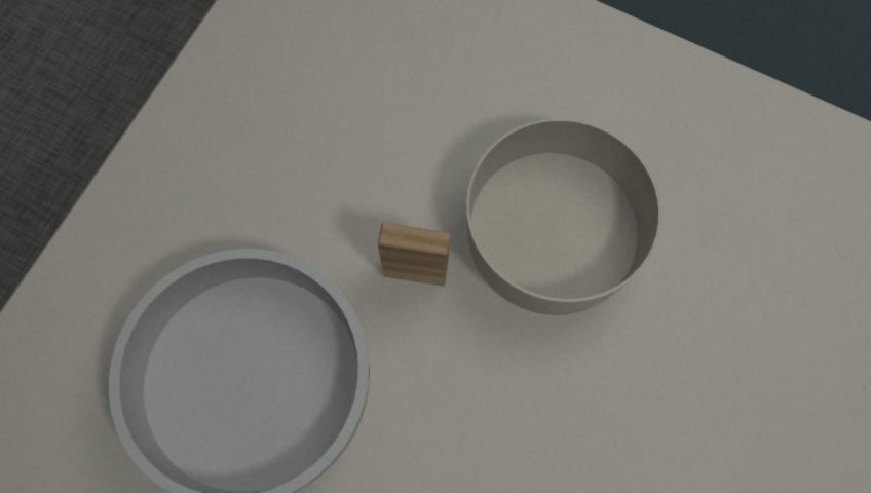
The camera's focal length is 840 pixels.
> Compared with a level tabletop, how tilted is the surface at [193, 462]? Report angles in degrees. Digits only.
0
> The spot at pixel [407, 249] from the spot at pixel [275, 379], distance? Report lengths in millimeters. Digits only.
85
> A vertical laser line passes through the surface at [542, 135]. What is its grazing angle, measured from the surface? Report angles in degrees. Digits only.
3
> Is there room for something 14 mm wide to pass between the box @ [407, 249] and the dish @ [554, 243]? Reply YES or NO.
NO
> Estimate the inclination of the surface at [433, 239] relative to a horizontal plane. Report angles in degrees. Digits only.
0
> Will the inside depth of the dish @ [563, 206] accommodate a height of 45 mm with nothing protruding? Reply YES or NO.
NO
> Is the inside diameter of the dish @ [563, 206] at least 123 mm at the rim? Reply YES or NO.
NO
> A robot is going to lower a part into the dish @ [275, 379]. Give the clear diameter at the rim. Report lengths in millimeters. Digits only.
95
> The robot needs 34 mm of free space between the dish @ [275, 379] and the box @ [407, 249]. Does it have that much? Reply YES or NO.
NO
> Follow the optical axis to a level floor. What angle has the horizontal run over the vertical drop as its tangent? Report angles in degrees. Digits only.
17
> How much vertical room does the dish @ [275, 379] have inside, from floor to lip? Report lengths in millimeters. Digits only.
24
